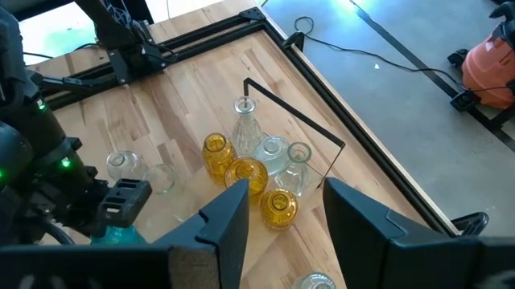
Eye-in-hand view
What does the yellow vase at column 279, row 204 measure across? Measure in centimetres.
I'd put it at 5.8 cm.

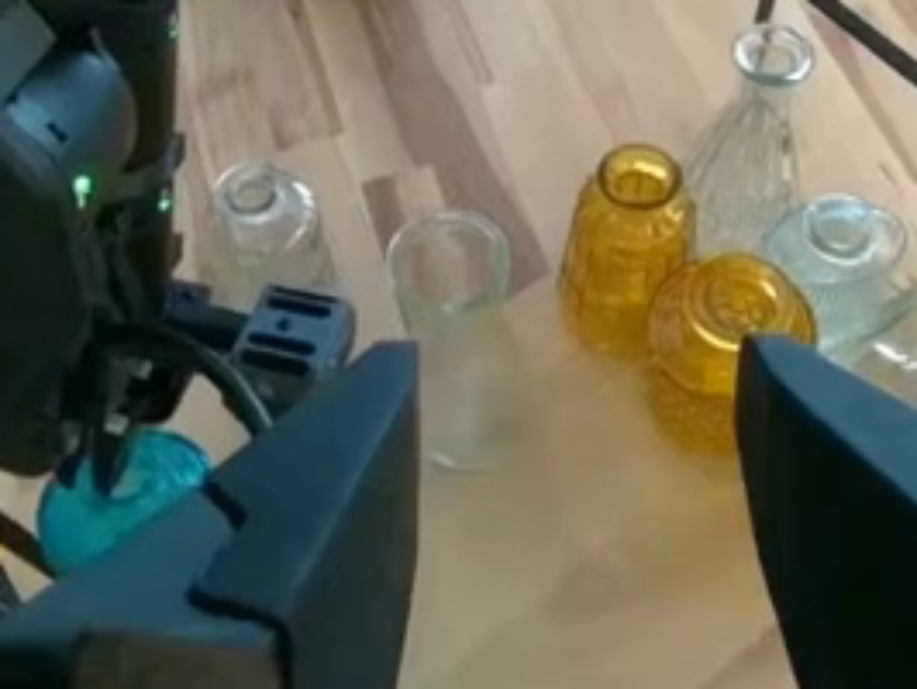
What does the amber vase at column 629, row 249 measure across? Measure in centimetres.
I'd put it at 4.9 cm.

